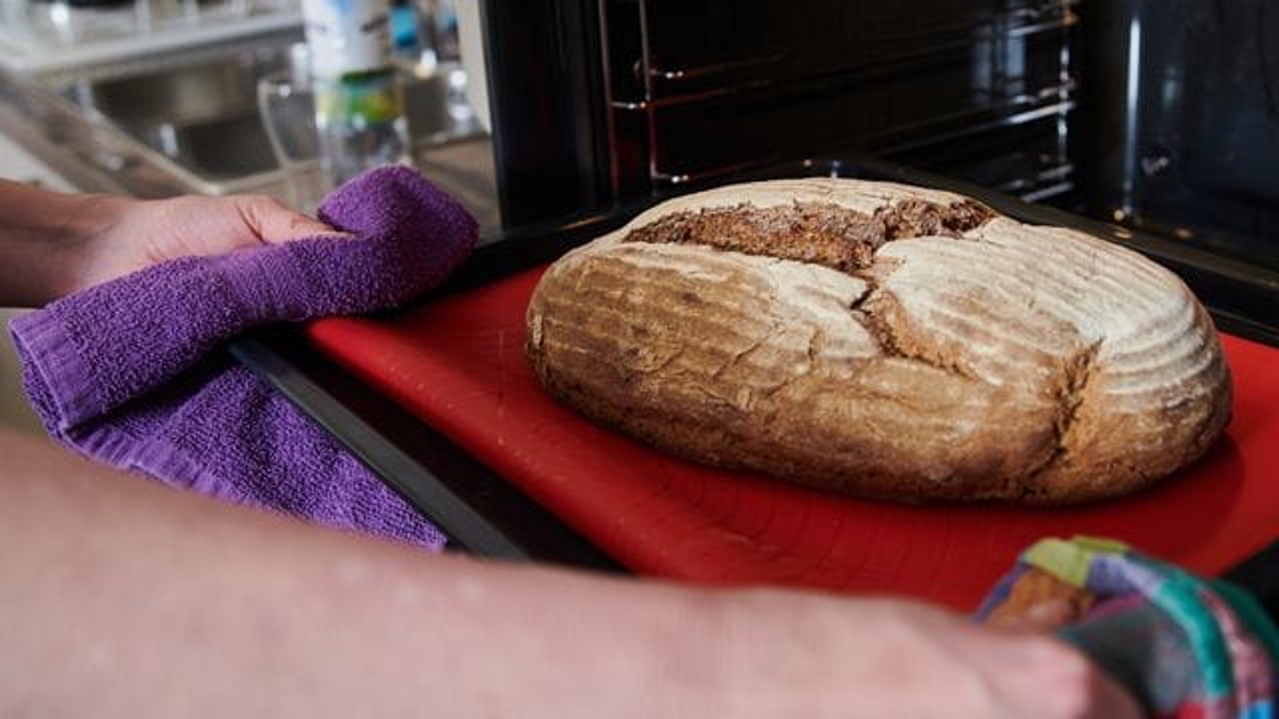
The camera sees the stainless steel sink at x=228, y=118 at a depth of 179.8 cm.
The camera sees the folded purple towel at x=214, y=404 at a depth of 87.7 cm.
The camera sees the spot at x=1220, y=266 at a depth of 89.6 cm.
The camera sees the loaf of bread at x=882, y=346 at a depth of 80.1 cm.
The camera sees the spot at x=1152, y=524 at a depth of 77.7 cm.
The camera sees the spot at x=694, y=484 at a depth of 80.9 cm.
